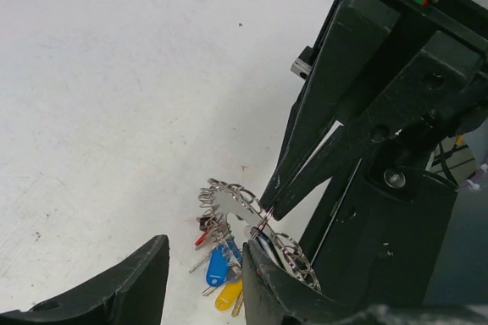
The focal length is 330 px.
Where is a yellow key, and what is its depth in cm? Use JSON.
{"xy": [232, 289], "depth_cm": 37.1}
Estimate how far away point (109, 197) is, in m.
0.407
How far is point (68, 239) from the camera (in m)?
0.385
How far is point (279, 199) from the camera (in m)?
0.198
